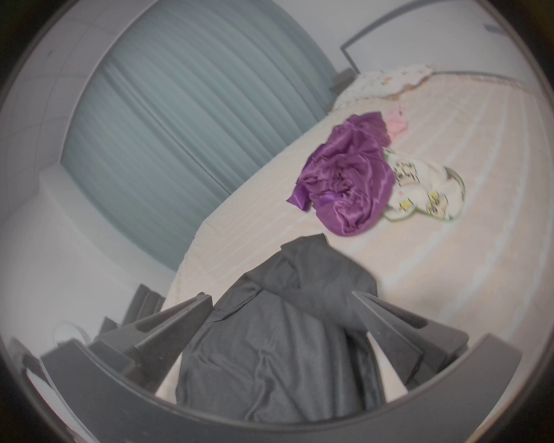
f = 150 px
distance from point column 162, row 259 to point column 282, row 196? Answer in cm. 239.3 centimetres or so.
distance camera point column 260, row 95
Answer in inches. Somewhere near 44.9 inches.
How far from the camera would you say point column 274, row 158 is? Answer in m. That's 1.104 metres.
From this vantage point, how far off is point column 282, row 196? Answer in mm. It's about 524 millimetres away.
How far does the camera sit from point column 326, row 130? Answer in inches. The camera is 29.8 inches from point column 326, row 130.
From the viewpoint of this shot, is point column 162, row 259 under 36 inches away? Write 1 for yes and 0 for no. 0
